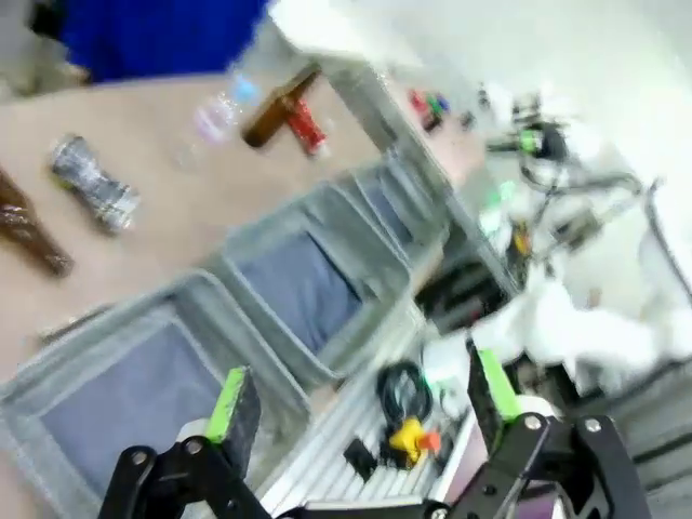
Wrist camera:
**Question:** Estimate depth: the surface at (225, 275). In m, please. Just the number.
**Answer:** 0.432

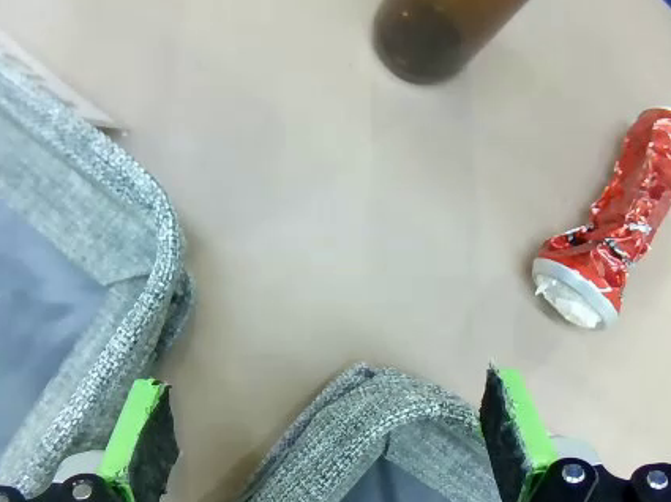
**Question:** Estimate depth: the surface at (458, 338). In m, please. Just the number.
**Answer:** 0.275

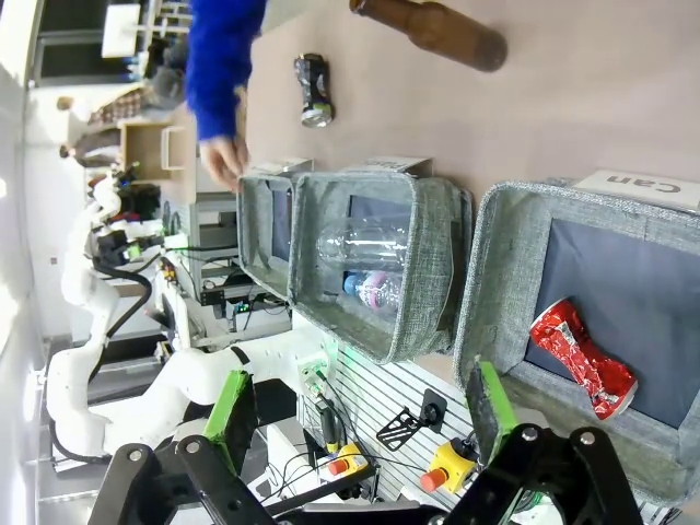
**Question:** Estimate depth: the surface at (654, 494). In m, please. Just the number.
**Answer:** 0.218

